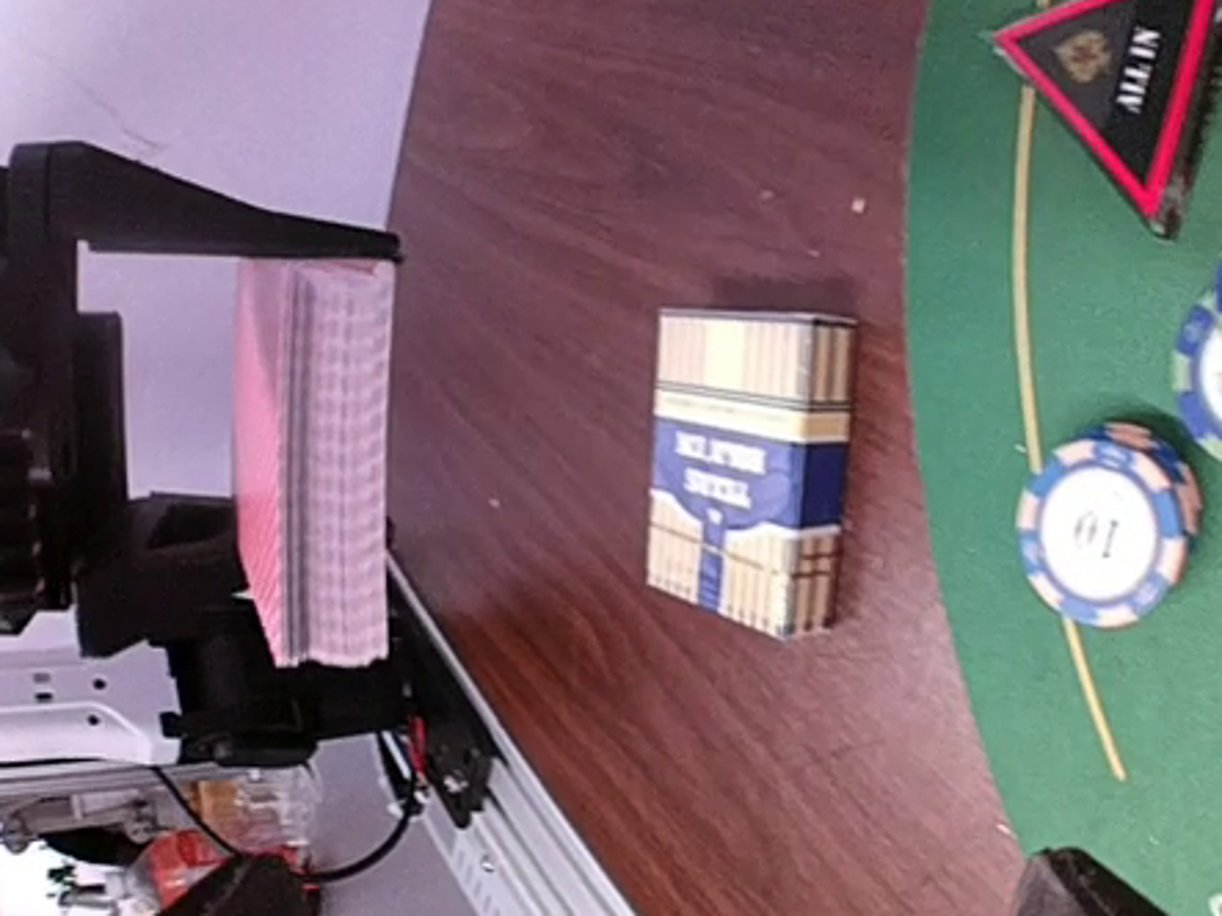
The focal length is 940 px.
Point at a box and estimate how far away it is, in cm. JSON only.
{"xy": [754, 384], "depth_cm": 26.3}
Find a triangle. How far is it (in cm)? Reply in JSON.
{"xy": [1121, 56], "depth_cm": 17.4}
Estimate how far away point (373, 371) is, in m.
0.135
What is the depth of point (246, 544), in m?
0.178
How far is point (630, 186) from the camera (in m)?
0.346
